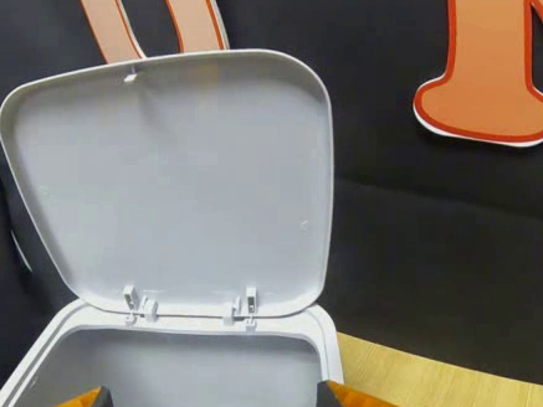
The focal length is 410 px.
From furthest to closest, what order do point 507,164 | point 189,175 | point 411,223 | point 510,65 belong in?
point 411,223
point 507,164
point 510,65
point 189,175

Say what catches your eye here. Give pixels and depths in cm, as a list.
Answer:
- raised lid (168, 178): 21.9 cm
- bin (47, 389): 21.6 cm

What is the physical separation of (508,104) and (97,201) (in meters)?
0.31

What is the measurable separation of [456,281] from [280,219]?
0.26 metres

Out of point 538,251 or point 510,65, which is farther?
point 538,251

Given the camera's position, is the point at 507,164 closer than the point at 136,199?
No

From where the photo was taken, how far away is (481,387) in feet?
1.47

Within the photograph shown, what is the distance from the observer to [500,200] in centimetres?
31.8

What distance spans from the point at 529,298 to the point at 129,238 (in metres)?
0.39

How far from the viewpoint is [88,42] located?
44.7cm

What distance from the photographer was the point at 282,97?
0.633 feet

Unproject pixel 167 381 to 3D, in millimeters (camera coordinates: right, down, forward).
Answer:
(-90, 185, 328)

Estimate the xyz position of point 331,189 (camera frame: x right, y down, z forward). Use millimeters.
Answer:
(34, -9, 224)

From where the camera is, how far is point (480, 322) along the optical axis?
15.86 inches

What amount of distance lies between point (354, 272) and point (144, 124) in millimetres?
338

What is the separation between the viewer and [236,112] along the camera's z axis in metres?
0.20

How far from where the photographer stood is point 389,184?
37.3 centimetres

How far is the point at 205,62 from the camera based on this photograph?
17.7 cm
